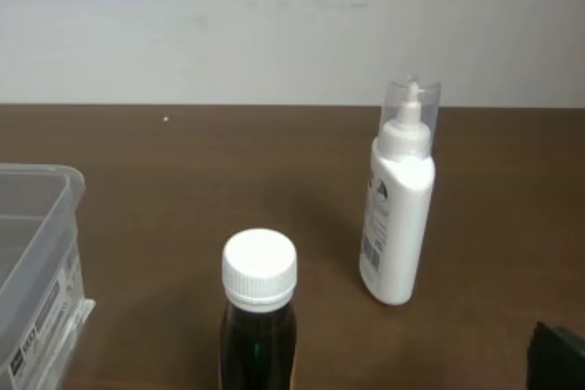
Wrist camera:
1. To get the white spray bottle seen at (x=401, y=160) sliding away from the white cap seen at (x=257, y=251), which side of it do I hit, right or left, camera view?
left
2. If this image were a map with north pointing up, which of the white spray bottle seen at (x=401, y=160) or the white cap seen at (x=257, y=251) would lie further north?
the white spray bottle
3. If the robot collected items in top-down order as shown in the photo, which of the white spray bottle seen at (x=401, y=160) or the white cap seen at (x=257, y=251) would be collected earlier?
the white spray bottle
4. Should a gripper that must stay clear of the white spray bottle seen at (x=401, y=160) avoid moving left from the white cap seen at (x=257, y=251), as seen by the camera?
no
